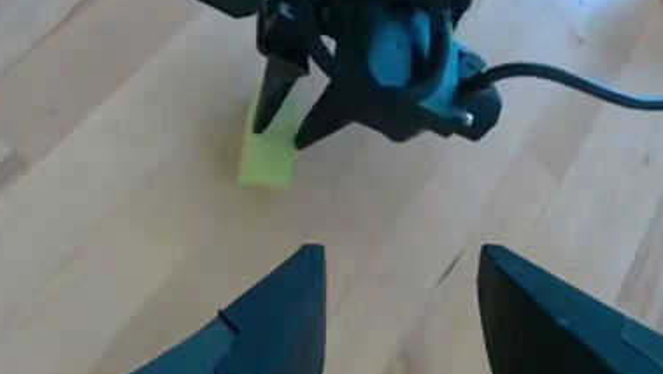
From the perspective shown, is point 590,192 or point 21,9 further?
point 590,192

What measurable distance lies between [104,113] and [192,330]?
13.5 centimetres

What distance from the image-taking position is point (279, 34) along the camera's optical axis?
0.283 metres

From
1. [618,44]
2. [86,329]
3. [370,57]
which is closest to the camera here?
[370,57]

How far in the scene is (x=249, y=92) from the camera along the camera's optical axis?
0.367 m

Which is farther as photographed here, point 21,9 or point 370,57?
point 21,9

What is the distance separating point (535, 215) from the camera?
43.8cm

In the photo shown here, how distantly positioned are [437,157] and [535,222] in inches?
3.84

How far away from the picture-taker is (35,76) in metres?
0.319

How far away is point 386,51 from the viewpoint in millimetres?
243

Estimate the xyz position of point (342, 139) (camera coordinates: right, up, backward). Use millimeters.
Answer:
(8, 32, -386)

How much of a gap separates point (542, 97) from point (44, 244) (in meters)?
0.378

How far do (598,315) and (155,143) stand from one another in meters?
0.301

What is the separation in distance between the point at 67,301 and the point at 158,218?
6.4 cm

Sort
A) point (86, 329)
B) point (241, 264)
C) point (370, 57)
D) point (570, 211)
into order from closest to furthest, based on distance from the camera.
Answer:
1. point (370, 57)
2. point (86, 329)
3. point (241, 264)
4. point (570, 211)

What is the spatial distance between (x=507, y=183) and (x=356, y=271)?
0.476ft

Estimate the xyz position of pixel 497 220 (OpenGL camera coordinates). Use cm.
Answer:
(12.4, -2.5, -42.3)

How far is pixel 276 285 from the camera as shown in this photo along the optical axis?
0.284 feet

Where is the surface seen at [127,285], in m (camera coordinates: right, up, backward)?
(-0.113, -0.054, -0.317)

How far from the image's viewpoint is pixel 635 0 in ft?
1.755

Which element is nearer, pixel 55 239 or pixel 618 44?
pixel 55 239

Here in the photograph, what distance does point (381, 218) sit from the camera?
38.6cm

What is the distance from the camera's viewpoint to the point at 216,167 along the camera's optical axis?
349 mm
